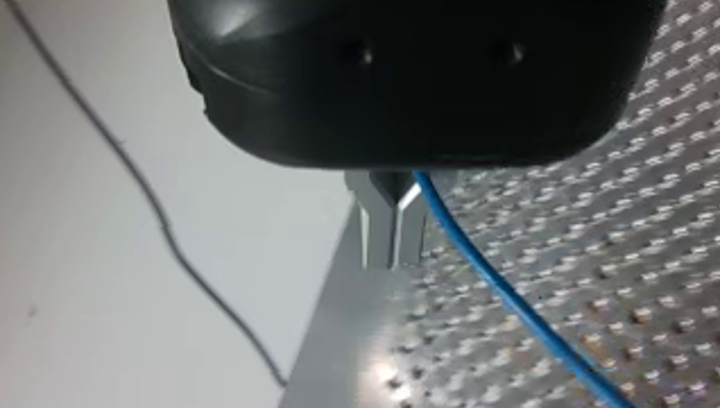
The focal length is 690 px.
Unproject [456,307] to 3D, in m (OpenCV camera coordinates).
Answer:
(0.053, 0.057, 0.382)

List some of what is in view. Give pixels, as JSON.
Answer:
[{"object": "cable", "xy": [530, 323]}]

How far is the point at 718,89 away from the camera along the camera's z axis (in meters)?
0.396

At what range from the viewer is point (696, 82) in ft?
1.321

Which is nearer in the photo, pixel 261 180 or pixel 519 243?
pixel 519 243

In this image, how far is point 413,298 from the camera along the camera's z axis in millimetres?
391

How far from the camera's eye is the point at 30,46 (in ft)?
5.508

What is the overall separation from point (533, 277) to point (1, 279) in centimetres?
129.3

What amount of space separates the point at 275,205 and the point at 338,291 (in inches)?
32.11

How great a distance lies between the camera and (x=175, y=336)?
1.181 m

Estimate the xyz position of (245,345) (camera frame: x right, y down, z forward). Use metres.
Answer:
(-0.190, 0.236, 1.132)

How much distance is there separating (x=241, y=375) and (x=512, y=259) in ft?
2.684

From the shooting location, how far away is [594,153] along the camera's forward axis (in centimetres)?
40.1

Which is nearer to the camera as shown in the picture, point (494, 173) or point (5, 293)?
point (494, 173)

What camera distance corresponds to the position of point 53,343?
4.132 feet

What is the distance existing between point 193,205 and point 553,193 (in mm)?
977

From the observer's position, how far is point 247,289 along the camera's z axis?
116.0cm

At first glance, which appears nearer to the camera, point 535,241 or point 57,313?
point 535,241
